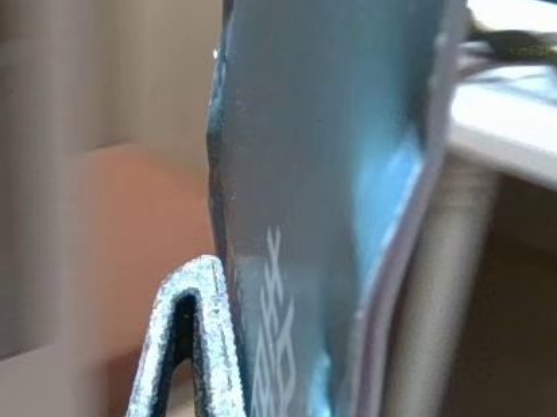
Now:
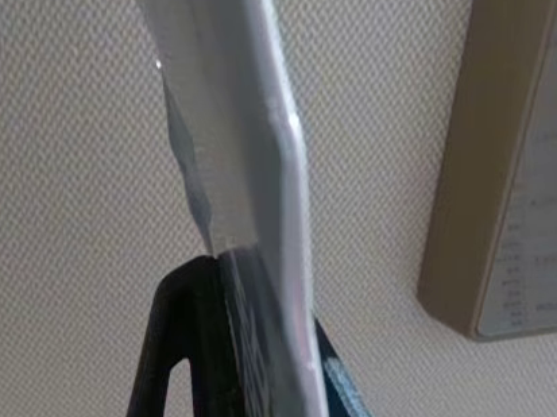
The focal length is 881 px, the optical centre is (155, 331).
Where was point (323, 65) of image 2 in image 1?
out of view
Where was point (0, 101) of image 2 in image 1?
out of view
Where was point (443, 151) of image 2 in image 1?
out of view
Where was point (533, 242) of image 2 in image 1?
out of view
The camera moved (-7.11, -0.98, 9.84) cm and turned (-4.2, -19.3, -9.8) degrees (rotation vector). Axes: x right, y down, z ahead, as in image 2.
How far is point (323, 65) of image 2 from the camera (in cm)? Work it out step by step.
Match in image 1: out of view, so can't triangulate
Depth ~ 16.9 cm
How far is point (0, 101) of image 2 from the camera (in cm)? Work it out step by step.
Match in image 1: out of view, so can't triangulate
Depth ~ 15.7 cm
